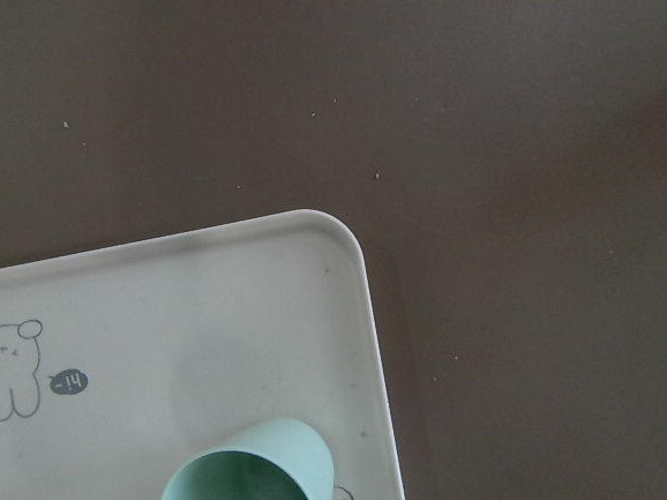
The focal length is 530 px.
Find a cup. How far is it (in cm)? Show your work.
Position in the image: (256, 482)
Edges: (181, 467), (332, 467)
Apparent span = 332 - 181 = 151 px
Real span ~ 8.2 cm
Distance from the camera = focal length * real span / apparent span = 530 * 8.2 / 151 = 28.8 cm
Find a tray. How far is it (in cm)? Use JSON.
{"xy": [89, 370], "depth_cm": 34.1}
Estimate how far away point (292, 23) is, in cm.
32.1
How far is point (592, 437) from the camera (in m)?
0.276
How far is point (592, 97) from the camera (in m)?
0.282
